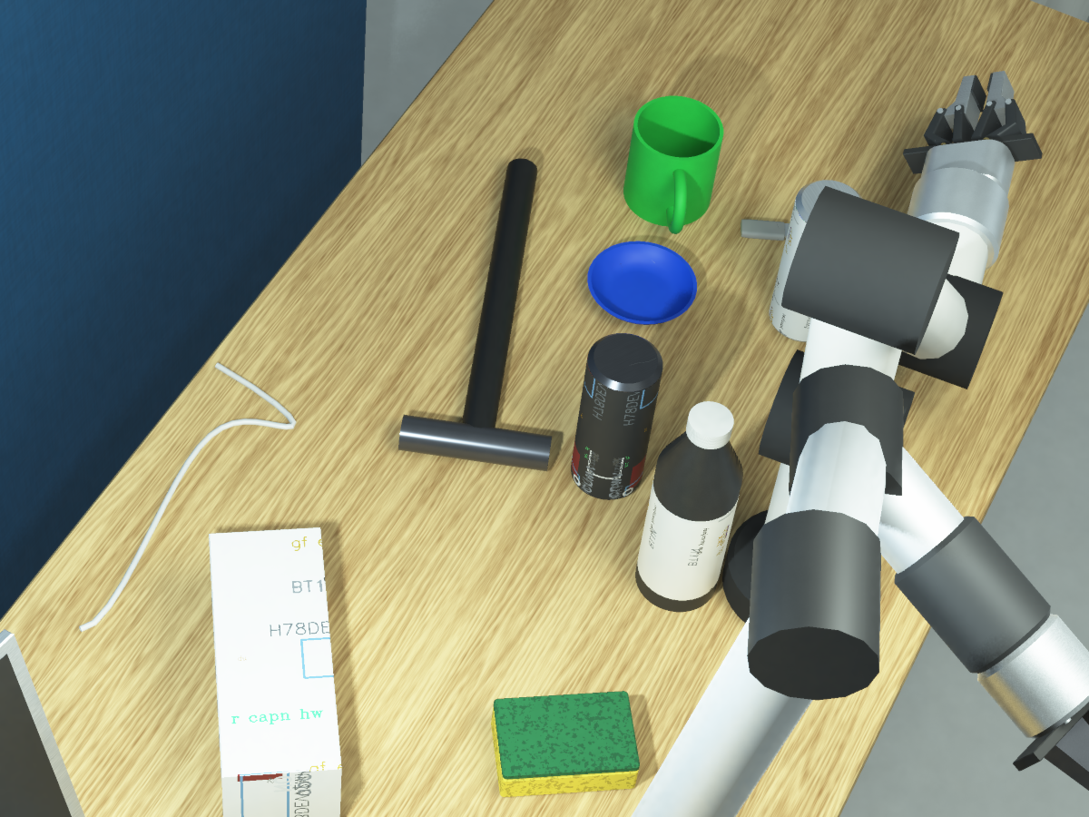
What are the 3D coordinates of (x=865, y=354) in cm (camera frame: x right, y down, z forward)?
(18.9, -3.2, 143.1)

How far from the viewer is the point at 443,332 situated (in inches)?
73.26

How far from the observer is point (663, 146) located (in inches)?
77.76

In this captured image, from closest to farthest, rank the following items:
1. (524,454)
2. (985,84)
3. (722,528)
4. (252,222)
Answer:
1. (722,528)
2. (524,454)
3. (985,84)
4. (252,222)

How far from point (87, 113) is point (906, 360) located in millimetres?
769

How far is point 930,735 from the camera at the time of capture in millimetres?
2711

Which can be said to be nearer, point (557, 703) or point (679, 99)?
point (557, 703)

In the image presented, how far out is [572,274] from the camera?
190.9cm

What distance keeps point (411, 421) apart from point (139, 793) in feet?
1.134

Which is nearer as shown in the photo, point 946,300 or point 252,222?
point 946,300

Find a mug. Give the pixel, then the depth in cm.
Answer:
(672, 161), 189.2 cm

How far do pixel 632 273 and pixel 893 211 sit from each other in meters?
0.542

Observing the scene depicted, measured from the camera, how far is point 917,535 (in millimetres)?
1297

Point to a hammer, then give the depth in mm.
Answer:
(490, 351), 1820 mm

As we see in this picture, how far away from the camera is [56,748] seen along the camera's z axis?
1.472 meters

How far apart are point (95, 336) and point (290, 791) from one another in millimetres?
845

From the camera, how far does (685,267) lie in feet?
6.241

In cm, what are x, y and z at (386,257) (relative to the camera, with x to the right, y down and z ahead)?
(-12.4, -11.9, 190.4)

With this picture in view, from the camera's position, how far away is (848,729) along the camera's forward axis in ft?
5.476
